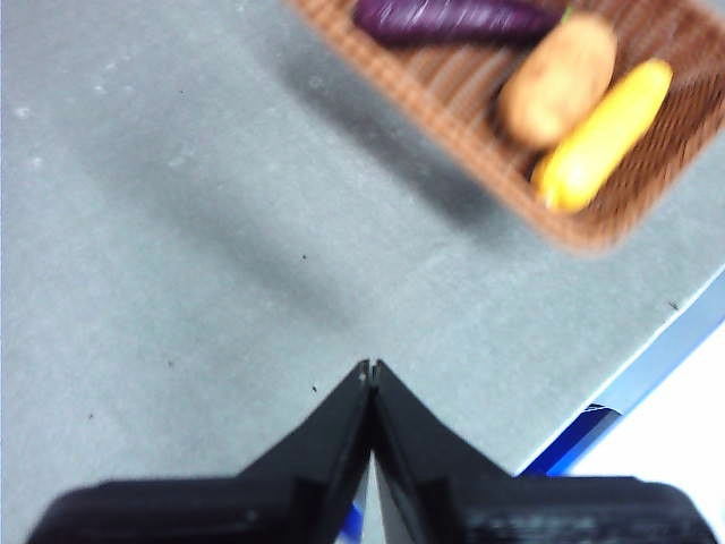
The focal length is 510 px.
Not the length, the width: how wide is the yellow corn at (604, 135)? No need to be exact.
37 millimeters
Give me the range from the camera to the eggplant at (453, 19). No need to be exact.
401 millimeters
